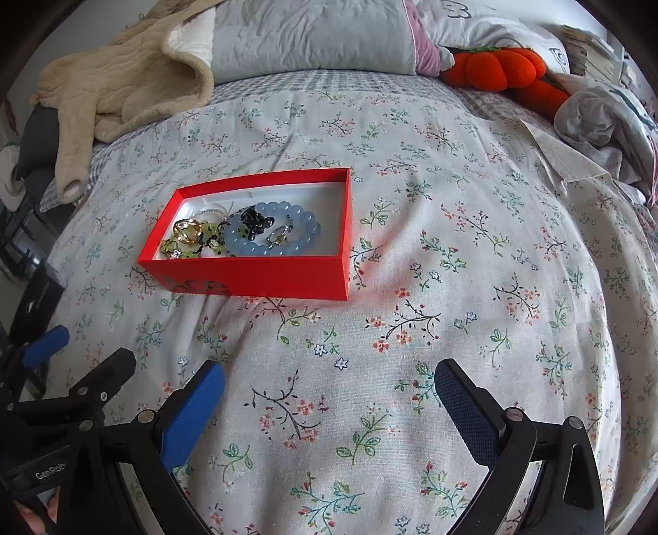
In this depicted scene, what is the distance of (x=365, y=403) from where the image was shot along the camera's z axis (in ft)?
0.524

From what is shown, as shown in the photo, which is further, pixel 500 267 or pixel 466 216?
pixel 466 216

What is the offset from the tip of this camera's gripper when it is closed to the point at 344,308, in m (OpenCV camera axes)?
(0.010, -0.023, 0.061)

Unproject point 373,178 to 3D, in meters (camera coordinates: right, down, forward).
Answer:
(0.049, -0.125, 0.263)

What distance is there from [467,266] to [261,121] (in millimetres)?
384

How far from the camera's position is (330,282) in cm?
17.3

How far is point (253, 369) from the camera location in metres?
0.172

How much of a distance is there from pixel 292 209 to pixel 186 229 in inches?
3.90

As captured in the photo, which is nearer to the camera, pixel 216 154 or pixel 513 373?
pixel 513 373

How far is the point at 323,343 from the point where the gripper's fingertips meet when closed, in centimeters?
5.1

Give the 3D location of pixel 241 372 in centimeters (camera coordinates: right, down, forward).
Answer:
(-6.5, 6.0, 17.2)

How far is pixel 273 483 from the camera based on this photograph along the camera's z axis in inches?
4.98

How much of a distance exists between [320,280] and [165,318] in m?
0.158

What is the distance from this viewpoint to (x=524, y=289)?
18.6 cm

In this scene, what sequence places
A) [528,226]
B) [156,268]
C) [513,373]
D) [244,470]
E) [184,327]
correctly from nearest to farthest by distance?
[244,470]
[513,373]
[156,268]
[184,327]
[528,226]

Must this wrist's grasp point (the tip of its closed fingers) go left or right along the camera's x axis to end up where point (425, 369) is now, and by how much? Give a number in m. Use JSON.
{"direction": "right", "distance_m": 0.067}

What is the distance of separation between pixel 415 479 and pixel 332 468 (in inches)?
2.21

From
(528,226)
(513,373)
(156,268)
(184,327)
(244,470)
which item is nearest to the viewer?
(244,470)

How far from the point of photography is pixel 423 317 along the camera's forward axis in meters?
0.185

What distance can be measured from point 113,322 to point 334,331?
244mm

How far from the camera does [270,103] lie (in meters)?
0.353

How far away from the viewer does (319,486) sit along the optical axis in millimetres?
124

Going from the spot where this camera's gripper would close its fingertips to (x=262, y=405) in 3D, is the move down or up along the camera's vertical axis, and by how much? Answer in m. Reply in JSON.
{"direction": "down", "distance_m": 0.044}

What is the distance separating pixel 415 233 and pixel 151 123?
0.661 m

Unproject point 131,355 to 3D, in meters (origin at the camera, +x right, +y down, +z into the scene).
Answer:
(-0.121, 0.040, 0.117)

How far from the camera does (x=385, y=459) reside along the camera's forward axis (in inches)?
5.30
